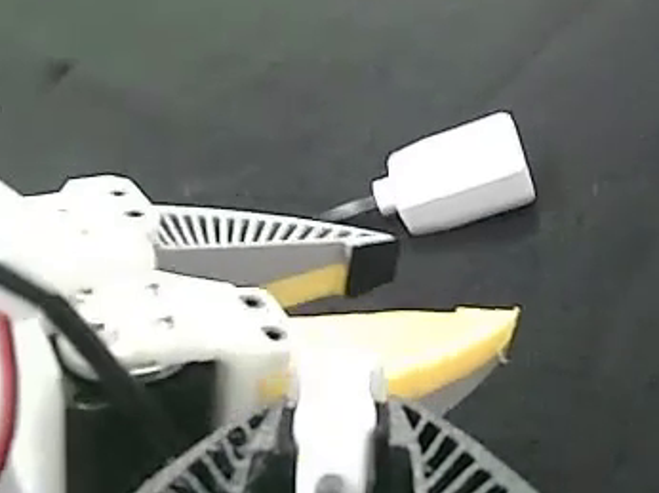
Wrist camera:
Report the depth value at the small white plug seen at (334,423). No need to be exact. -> 0.12 meters
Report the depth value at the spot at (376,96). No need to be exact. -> 0.36 meters
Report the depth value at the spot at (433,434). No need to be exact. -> 0.12 meters
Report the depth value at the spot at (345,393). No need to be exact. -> 0.12 meters
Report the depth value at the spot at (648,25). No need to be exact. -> 0.33 meters
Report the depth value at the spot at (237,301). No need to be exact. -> 0.15 meters
